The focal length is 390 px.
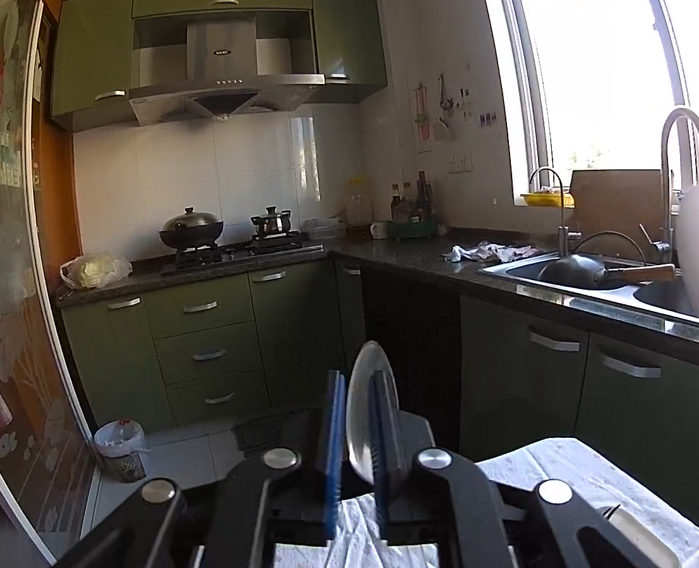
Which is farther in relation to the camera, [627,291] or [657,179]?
[657,179]

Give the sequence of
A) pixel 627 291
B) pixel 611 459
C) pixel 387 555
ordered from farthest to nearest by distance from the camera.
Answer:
1. pixel 627 291
2. pixel 611 459
3. pixel 387 555

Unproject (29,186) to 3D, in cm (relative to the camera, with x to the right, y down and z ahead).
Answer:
(-127.2, -39.3, 112.2)

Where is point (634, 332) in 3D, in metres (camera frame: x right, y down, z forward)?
(0.473, 0.080, 0.516)

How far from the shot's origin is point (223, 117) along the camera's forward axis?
184.2 centimetres

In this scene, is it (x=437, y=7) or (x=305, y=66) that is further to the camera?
(x=305, y=66)

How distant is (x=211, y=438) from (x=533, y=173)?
1869 millimetres

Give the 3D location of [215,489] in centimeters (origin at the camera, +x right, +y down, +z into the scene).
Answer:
(-2.8, 4.3, 7.0)

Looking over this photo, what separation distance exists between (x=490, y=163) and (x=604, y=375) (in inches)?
45.33

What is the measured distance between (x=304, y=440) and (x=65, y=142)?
227.2cm

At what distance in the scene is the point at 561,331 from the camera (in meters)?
0.68

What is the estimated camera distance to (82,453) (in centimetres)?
122.6

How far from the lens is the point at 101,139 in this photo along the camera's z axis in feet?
5.63

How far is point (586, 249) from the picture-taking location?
1.04m

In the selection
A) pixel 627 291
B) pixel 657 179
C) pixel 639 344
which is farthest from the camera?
pixel 657 179

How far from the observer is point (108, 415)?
57.94 inches

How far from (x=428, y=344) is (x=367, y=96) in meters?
1.64

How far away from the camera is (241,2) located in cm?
153.6

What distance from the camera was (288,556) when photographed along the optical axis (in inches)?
11.63

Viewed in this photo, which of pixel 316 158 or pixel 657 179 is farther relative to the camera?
pixel 316 158

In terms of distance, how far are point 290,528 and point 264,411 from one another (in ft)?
6.20

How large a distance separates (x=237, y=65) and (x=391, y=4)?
3.074 feet

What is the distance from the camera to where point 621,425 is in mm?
549
